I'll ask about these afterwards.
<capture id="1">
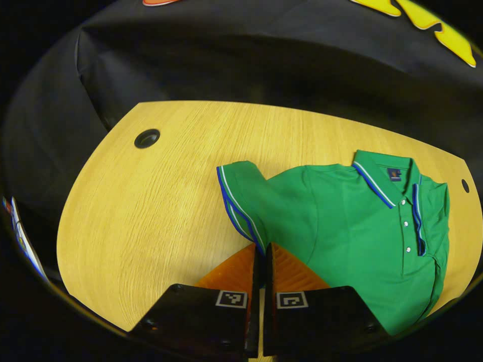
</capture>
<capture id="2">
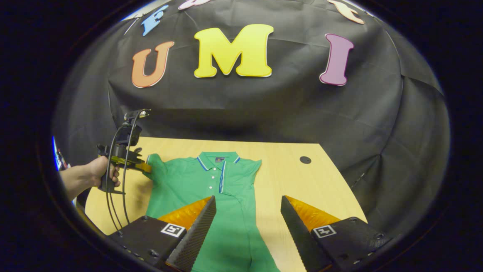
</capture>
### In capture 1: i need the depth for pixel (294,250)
About 6.3 in.

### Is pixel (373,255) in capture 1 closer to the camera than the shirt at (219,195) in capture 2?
Yes.

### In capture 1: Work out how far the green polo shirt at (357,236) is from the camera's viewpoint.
About 6.3 in.

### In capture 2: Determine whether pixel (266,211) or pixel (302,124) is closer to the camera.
Pixel (266,211).

